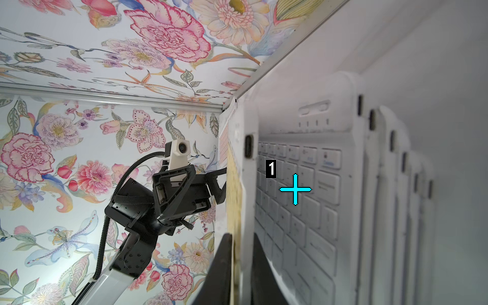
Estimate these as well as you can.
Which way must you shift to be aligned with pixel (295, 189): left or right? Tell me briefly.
Right, as far as I can tell.
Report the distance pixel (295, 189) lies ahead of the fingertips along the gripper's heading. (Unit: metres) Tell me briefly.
0.031 meters in the pointing direction.
